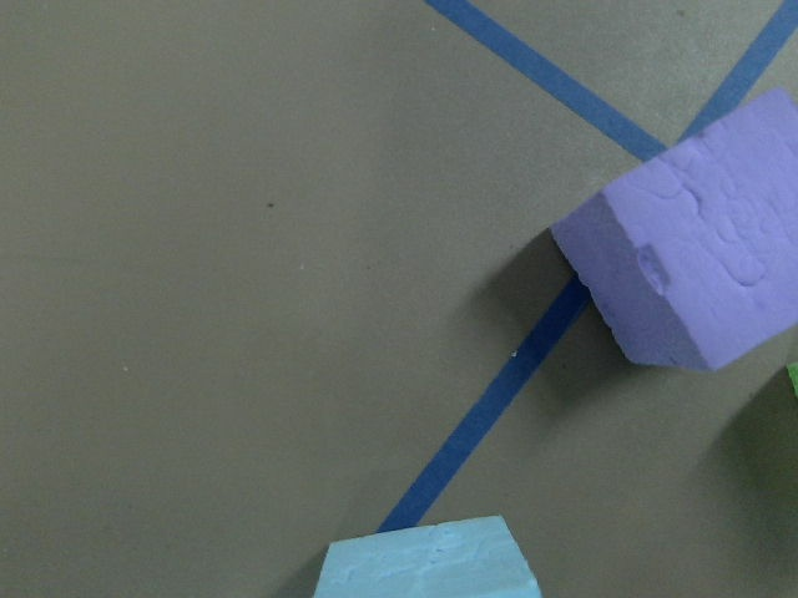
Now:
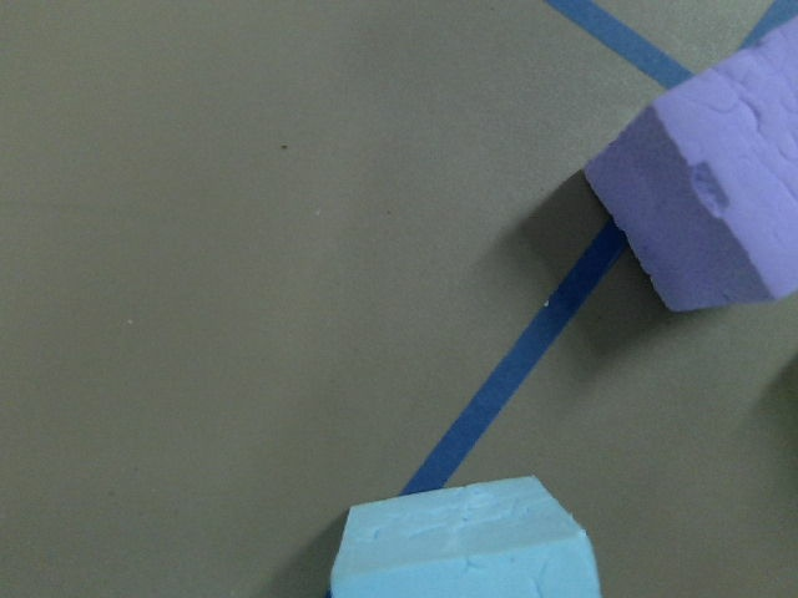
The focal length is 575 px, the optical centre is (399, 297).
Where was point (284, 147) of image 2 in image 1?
[271, 205]
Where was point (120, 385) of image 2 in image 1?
[116, 428]
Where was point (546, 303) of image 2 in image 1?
[515, 353]
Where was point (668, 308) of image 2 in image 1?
[628, 359]
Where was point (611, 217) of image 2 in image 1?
[576, 273]
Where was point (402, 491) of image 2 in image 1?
[379, 528]
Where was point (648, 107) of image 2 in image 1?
[599, 193]
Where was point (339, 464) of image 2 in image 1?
[320, 503]
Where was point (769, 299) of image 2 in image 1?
[708, 370]
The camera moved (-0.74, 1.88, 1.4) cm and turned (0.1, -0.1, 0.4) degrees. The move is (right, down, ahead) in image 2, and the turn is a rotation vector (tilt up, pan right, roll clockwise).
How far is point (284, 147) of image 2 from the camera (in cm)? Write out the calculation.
Same point in image 1: (271, 205)
Lens distortion: small
Corrected for the turn = (271, 205) rotated by (-0.1, 0.1, -0.4) degrees = (271, 207)
Disparity in y = 207 - 147 = 60 px
Pixels from centre = 207 - 297 = -90 px
Depth = (focal length · move down - pixels from centre · move ahead) / disparity = (575 · 1.88 - (-90) · 1.4) / 60 = (1081 - (-126)) / 60 = 1207 / 60 = 20.1 cm
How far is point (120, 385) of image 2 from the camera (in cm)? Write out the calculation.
Same point in image 1: (116, 428)
Lens distortion: small
Corrected for the turn = (116, 428) rotated by (-0.1, 0.1, -0.4) degrees = (118, 431)
Disparity in y = 431 - 385 = 46 px
Pixels from centre = 431 - 297 = 134 px
Depth = (focal length · move down - pixels from centre · move ahead) / disparity = (575 · 1.88 - 134 · 1.4) / 46 = (1081 - 187.6) / 46 = 893.4 / 46 = 19.4 cm
